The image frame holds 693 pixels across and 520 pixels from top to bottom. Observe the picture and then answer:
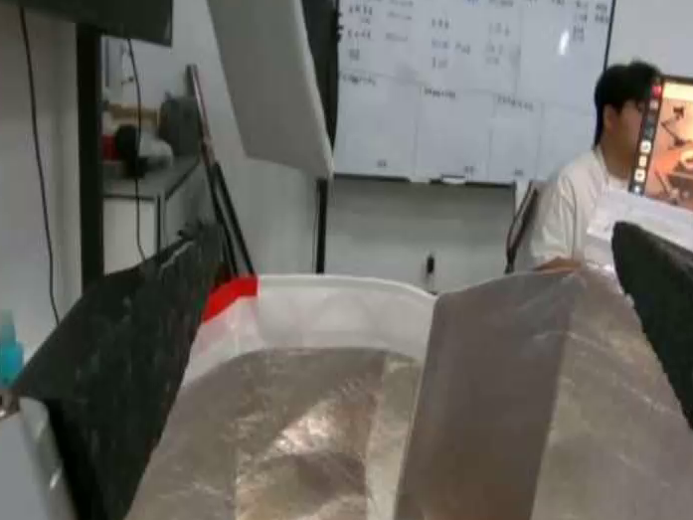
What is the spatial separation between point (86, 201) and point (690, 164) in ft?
4.716

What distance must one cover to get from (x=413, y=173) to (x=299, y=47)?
1.516 meters

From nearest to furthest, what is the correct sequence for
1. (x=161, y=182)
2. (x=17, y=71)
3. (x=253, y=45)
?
(x=17, y=71) < (x=253, y=45) < (x=161, y=182)

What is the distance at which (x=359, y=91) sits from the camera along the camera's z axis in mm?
2744

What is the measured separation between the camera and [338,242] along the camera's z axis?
303.9 centimetres

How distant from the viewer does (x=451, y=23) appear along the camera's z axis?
8.956 feet

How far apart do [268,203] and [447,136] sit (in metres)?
1.107

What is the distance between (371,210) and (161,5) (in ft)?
6.045

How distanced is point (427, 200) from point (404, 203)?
5.87 inches

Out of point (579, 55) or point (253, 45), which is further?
point (579, 55)

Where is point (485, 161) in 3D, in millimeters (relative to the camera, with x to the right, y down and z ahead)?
(854, -454, 2897)

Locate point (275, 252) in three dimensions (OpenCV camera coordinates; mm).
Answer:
(-421, -40, 2996)

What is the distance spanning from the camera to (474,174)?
9.502 ft

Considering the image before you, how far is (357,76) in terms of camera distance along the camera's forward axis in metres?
2.730

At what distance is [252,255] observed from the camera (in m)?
2.985

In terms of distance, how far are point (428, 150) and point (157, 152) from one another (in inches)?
58.26

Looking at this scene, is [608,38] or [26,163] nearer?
[26,163]

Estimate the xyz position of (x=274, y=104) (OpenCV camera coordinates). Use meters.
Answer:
(-0.238, -0.394, 1.648)

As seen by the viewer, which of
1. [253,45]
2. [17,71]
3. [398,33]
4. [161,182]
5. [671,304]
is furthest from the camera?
[398,33]

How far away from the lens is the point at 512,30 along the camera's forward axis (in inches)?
109.20

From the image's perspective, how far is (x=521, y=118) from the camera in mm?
2891

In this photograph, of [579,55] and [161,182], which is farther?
[579,55]

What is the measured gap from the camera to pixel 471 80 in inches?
110.57
